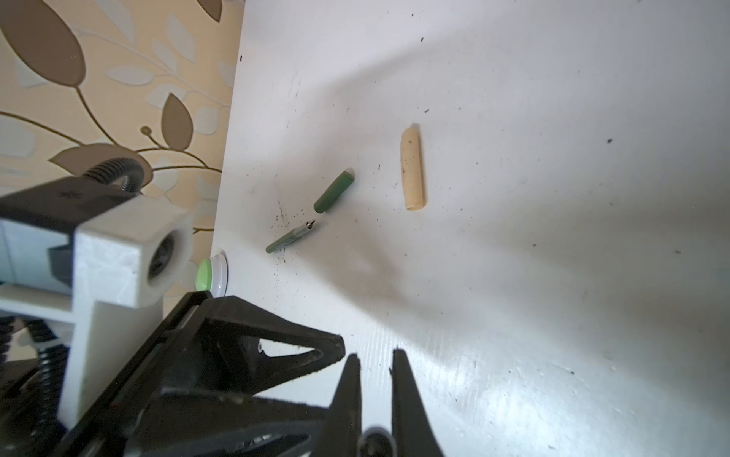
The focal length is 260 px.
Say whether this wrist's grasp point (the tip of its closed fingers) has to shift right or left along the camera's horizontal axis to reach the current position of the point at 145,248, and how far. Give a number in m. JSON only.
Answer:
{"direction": "left", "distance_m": 0.077}

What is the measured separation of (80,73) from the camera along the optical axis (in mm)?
464

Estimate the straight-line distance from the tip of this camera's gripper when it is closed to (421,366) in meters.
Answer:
0.102

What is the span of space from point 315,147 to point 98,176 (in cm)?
22.0

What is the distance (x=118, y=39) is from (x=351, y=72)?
0.548 m

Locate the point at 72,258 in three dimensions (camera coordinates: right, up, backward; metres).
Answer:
(-0.094, -0.011, -0.080)

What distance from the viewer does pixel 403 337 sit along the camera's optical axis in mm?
193

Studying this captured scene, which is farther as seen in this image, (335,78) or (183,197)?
(183,197)

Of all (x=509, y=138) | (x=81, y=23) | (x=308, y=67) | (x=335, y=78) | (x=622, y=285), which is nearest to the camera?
(x=622, y=285)

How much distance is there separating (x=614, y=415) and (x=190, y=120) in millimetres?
765

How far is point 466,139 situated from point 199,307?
19.7 centimetres

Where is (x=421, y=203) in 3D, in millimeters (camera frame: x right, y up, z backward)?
(35, 13, -186)

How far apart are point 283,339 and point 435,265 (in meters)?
0.107

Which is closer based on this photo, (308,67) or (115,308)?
(115,308)

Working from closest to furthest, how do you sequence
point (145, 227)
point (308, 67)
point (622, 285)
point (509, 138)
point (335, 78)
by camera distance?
point (145, 227)
point (622, 285)
point (509, 138)
point (335, 78)
point (308, 67)

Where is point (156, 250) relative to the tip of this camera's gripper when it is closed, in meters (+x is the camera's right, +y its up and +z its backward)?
(-0.082, 0.040, -0.004)

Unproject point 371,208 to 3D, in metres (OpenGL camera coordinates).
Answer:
(-0.002, 0.012, -0.229)

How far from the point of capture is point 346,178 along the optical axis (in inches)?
9.57

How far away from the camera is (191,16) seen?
558 millimetres

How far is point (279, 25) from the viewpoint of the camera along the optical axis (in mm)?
421

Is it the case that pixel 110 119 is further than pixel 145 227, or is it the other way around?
pixel 110 119

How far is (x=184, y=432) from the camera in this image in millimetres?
101

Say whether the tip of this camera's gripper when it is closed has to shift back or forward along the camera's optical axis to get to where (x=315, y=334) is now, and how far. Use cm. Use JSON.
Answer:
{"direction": "forward", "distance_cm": 5.9}

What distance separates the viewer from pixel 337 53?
0.952ft

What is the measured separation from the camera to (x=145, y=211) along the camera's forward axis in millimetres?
97

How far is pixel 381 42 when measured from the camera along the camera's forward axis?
0.240 metres

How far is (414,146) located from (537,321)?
0.130m
